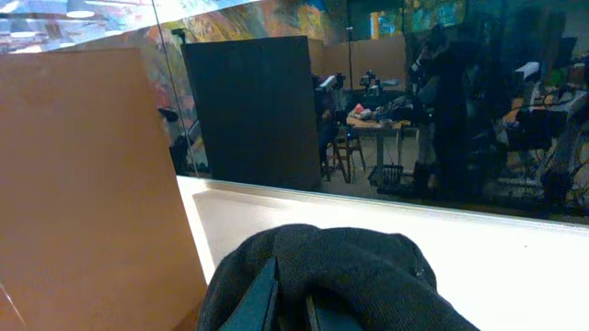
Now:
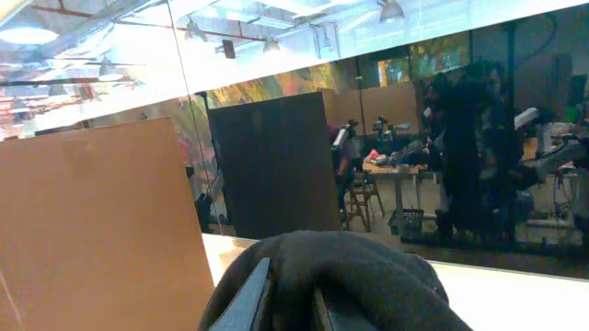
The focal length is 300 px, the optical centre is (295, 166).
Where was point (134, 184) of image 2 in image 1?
[100, 118]
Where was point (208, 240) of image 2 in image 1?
[182, 185]
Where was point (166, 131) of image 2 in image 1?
[133, 63]
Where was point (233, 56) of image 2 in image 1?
out of view
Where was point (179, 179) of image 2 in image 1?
[150, 118]
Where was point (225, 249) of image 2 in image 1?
[199, 190]
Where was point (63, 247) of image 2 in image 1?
[22, 179]
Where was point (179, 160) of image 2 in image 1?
[150, 97]
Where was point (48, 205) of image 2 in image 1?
[0, 133]
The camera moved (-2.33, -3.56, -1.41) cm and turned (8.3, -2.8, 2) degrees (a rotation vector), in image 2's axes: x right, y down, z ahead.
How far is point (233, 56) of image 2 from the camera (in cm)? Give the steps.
In image 1: out of view, so can't triangulate
Estimated depth ≈ 77.6 cm
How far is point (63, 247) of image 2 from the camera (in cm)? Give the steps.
In image 1: (22, 179)
Lens distortion: small
Without the rotation = (22, 179) rotated by (-8.3, 2.8, -2) degrees = (44, 231)
Shift in x = 44 - 63 = -19 px
Pixels from centre = 44 - 295 = -251 px
Depth = (focal length * move right - pixels from centre * move ahead) / shift = (300 * (-2.33) - (-251) * (-1.41)) / (-19) = (-699 - 353.91) / (-19) = -1052.91 / (-19) = 55.4 cm
